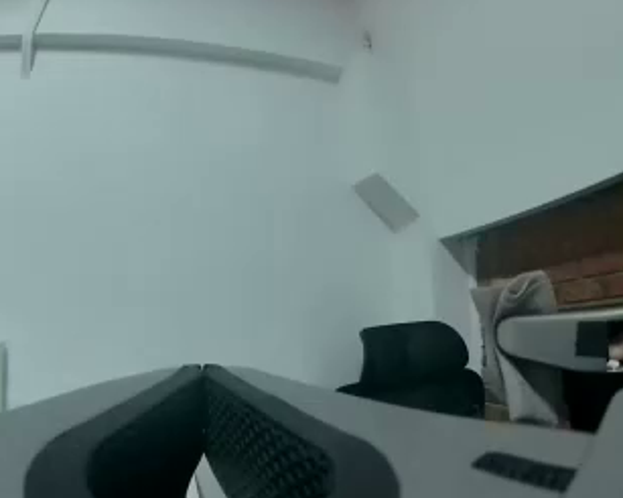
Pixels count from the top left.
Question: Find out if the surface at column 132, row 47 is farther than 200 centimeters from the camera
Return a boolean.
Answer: false

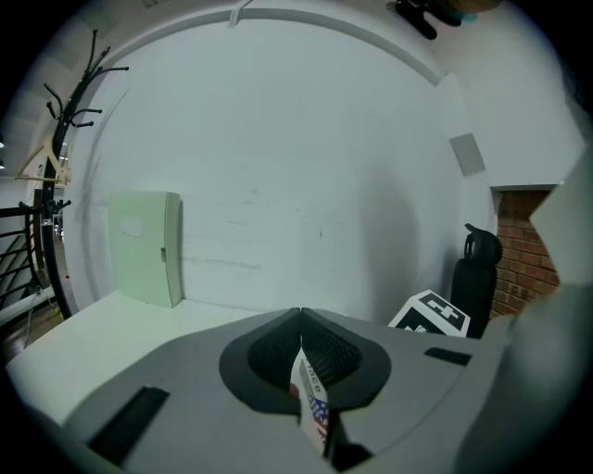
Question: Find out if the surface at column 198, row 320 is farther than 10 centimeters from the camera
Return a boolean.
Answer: true

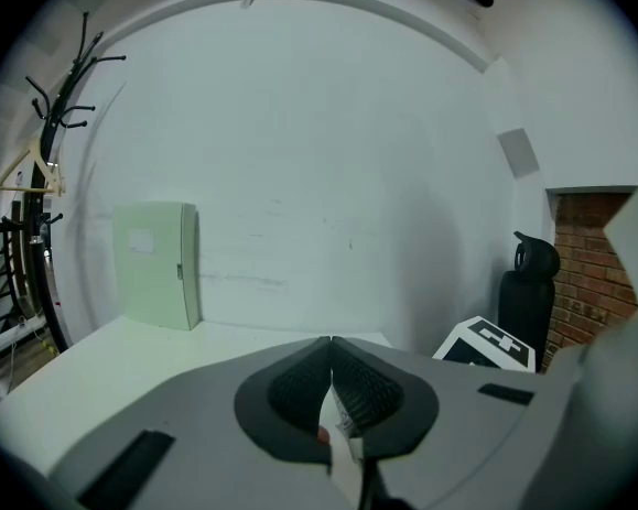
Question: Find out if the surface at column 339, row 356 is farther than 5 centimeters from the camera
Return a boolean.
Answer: true

